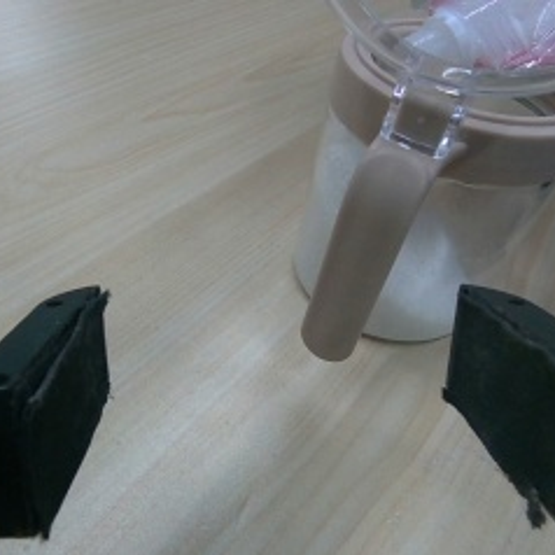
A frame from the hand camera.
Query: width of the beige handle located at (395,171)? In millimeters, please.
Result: About 18 millimeters
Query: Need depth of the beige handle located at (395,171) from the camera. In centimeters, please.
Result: About 12.2 centimeters
